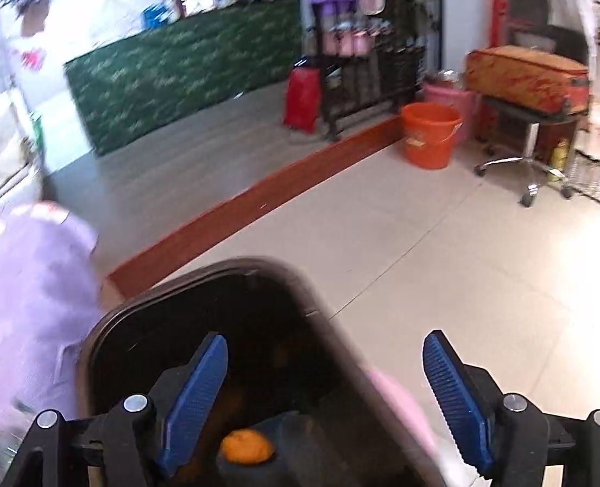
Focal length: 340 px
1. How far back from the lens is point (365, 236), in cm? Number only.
118.3
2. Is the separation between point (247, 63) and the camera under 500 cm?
yes
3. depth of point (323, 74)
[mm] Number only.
1291
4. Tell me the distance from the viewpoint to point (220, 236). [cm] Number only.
128.0
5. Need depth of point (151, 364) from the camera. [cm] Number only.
29.3
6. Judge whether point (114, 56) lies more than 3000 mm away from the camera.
no
